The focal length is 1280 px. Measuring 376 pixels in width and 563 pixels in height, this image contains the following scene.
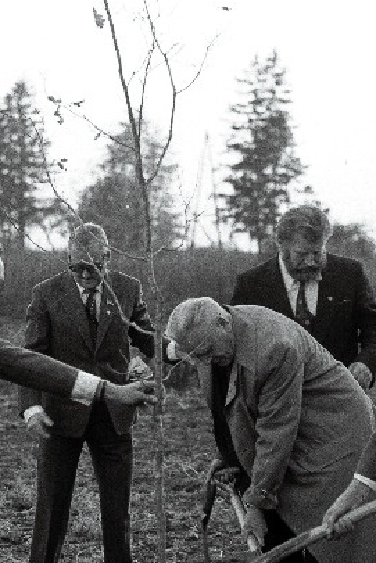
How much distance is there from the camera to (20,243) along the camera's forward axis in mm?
30081

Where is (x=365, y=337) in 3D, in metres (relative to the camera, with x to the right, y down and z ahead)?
(0.89, 0.28, 6.45)

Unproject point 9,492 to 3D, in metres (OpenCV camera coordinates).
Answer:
(-1.40, 1.66, 9.94)

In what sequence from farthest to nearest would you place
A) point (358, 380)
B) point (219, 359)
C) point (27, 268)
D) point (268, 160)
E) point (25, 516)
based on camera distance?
1. point (268, 160)
2. point (27, 268)
3. point (25, 516)
4. point (358, 380)
5. point (219, 359)

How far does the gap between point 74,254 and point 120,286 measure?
17.9 inches

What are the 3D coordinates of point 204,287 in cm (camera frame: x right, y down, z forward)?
(32, 12, 2487)

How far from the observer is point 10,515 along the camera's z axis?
8980 mm

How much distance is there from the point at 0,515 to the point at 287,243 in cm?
386

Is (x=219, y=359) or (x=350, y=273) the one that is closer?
(x=219, y=359)

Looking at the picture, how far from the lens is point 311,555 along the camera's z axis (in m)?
5.15

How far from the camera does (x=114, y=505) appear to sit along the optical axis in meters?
6.56

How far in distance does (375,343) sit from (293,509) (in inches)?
58.7

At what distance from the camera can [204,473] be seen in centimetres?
1077

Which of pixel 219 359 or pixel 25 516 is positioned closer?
pixel 219 359

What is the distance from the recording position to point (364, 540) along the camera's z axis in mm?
5146

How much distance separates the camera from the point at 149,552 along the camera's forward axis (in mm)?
7680

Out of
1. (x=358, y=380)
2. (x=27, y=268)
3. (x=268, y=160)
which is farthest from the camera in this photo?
(x=268, y=160)

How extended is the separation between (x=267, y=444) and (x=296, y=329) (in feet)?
1.64

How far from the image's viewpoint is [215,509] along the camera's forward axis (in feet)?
30.2

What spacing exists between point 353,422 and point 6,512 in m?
4.45

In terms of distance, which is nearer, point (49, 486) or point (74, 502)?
point (49, 486)

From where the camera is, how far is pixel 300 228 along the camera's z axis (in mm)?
5948

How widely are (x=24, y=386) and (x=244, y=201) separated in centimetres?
3898
